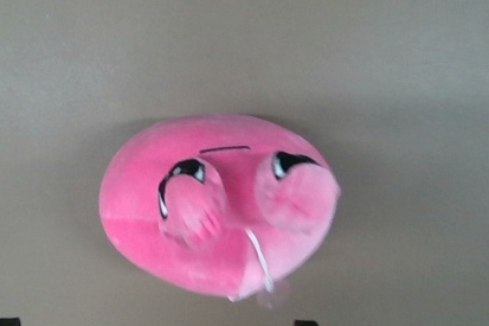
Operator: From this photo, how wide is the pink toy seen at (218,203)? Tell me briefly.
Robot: That'd be about 17.4cm.
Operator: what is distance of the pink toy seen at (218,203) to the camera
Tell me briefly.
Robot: It's 26.8cm away.
